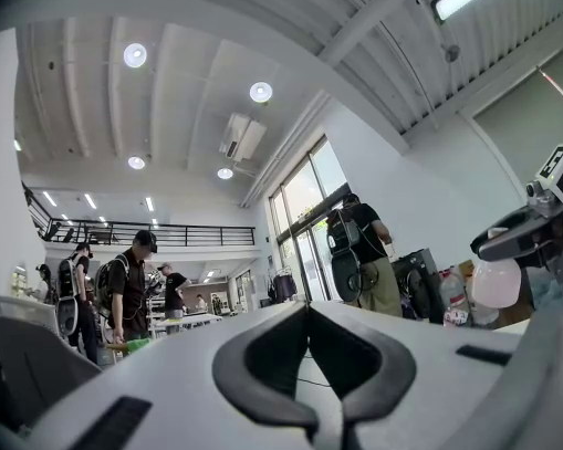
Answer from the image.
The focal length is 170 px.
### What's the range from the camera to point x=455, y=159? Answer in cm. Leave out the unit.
156.0

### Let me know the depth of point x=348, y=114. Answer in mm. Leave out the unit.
3213

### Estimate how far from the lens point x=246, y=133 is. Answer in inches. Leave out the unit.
182.1

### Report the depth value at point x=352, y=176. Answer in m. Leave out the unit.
3.179

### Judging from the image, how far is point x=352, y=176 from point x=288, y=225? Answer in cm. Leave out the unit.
311.5

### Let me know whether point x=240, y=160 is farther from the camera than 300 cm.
yes

